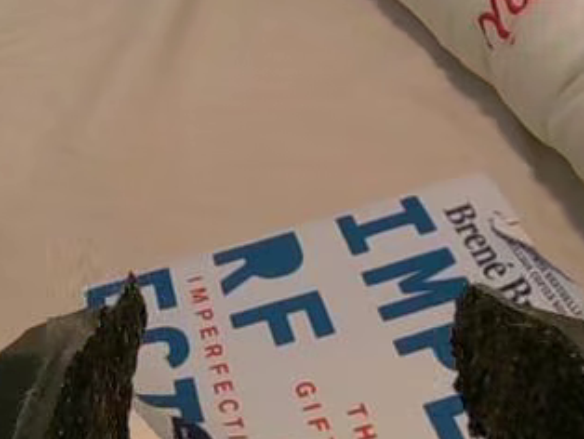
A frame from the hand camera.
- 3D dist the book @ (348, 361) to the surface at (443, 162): 118 mm.
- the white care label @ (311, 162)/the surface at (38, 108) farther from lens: Not in the image.
